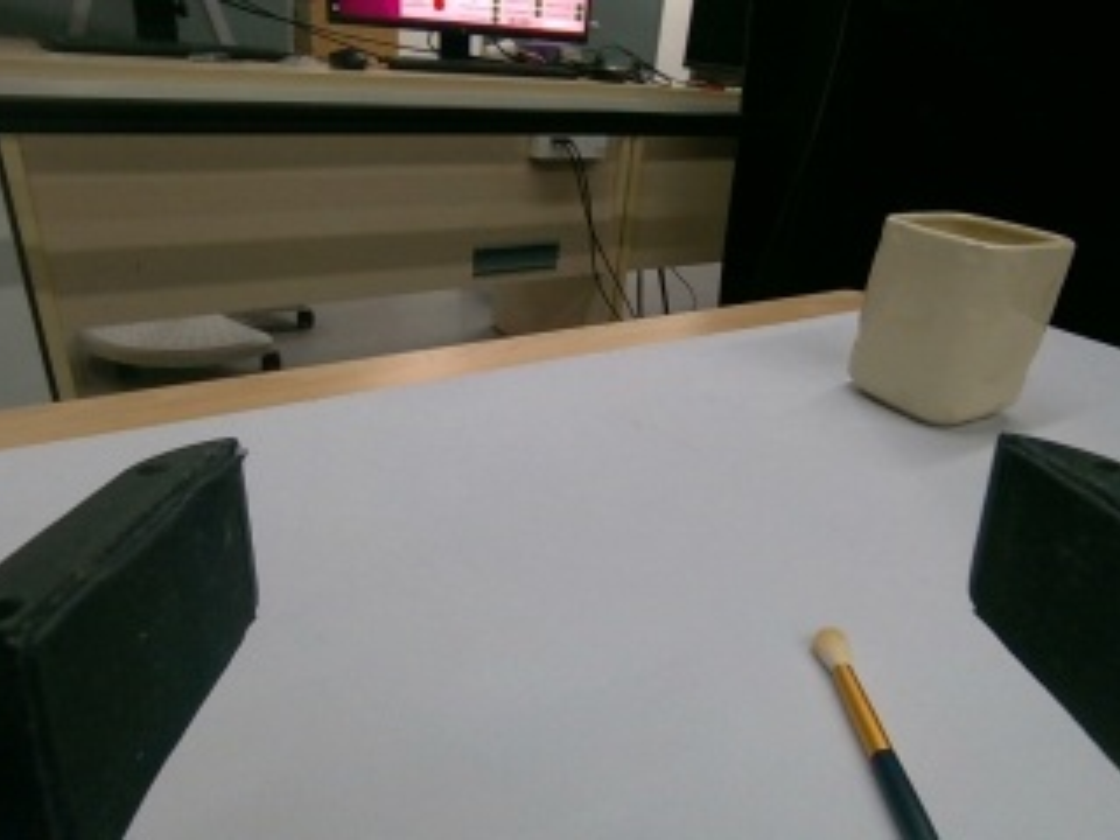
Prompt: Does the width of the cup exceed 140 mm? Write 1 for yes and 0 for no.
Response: 0

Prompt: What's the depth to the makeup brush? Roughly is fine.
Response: 257 mm

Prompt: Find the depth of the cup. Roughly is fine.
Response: 398 mm

